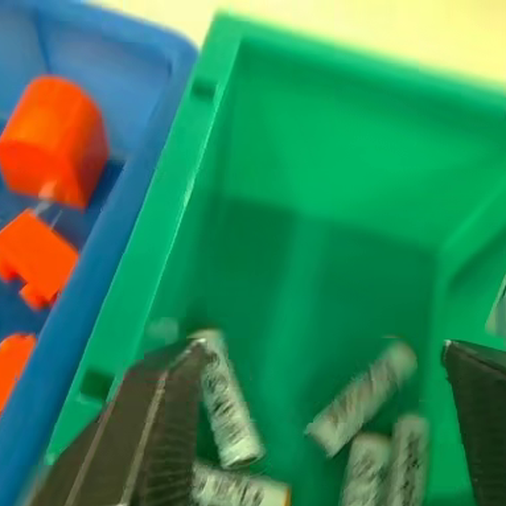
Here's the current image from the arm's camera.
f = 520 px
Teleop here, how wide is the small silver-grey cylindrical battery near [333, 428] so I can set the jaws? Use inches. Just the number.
0.5
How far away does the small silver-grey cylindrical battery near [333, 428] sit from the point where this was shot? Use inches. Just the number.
7.1
